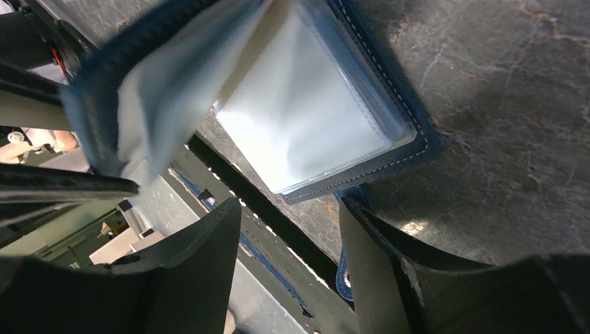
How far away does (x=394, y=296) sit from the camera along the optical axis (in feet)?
0.239

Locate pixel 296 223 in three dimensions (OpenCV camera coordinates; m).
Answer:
(0.002, 0.037, 0.203)

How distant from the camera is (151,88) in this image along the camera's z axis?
0.323ft

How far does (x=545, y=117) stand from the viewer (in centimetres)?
7.7

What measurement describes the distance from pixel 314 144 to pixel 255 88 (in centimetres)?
3.5

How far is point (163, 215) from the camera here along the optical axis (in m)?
0.514

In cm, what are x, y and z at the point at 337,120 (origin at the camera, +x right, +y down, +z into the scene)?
(1.6, -1.7, 10.6)

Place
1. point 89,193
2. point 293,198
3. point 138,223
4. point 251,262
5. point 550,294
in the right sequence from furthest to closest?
point 138,223 > point 251,262 > point 293,198 > point 89,193 > point 550,294

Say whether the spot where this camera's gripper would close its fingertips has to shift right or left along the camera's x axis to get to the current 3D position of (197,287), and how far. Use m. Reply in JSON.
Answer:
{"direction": "left", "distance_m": 0.025}

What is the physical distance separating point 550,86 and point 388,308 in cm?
6.8

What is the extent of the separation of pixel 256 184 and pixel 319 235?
57 millimetres

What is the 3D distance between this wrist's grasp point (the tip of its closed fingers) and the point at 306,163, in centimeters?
2.7

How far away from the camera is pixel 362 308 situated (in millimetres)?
107

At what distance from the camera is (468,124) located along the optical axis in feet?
0.298

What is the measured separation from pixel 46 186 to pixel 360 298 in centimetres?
11.2

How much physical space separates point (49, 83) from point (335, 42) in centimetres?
9.8

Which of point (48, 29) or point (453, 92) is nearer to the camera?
point (453, 92)

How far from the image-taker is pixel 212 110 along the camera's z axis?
0.657 ft

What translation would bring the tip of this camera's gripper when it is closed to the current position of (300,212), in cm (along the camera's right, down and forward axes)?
(0.6, 1.1, 4.2)

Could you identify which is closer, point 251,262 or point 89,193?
point 89,193

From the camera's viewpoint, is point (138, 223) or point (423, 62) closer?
point (423, 62)

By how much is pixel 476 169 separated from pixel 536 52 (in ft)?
0.124

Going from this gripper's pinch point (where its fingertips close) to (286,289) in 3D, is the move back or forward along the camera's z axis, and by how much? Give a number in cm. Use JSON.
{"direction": "forward", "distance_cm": 12.4}

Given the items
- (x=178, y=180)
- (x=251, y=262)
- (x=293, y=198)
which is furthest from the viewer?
(x=178, y=180)

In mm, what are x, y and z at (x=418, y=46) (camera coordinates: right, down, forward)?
(37, -36, 89)

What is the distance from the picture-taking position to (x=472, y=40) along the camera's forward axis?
0.079 meters

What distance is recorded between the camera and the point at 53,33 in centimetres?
34.5
